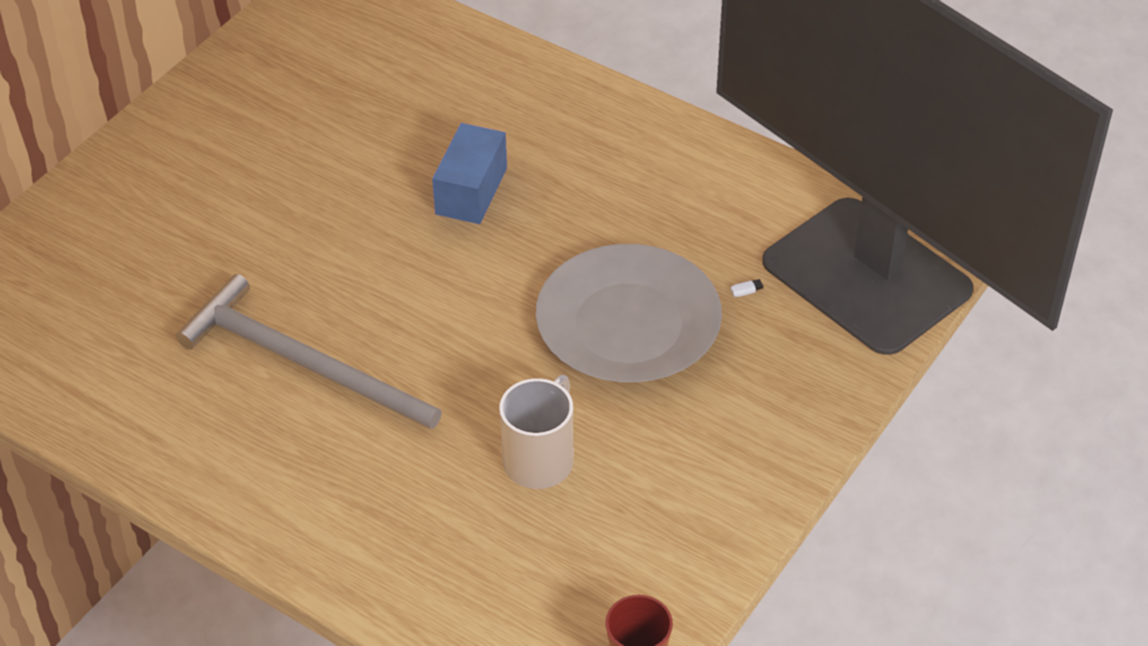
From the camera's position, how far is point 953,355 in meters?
3.492

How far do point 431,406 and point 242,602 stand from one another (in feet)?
3.194

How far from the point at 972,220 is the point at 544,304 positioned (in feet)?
1.685

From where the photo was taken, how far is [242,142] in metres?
2.653

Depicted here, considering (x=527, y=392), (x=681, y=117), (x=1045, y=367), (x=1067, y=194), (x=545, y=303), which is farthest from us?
(x=1045, y=367)

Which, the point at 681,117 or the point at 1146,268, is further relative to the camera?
the point at 1146,268

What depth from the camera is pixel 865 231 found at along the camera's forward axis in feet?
8.037

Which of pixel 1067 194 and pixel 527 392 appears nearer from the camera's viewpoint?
pixel 1067 194

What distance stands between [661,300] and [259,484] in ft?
1.746

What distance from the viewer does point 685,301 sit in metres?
2.451

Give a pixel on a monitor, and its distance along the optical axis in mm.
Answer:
(916, 158), 2286 mm

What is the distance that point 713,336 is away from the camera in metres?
2.393

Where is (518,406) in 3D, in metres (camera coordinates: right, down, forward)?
(-0.062, 0.094, 2.280)

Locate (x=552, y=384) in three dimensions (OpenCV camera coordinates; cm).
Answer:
(-2.3, 6.8, 225.3)

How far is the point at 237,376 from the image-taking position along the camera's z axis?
2.389 meters

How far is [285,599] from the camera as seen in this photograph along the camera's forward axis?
2.181m

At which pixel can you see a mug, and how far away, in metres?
(537, 415), 2.302 metres

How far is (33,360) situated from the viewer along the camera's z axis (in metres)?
2.407

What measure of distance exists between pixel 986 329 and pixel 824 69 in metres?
1.309
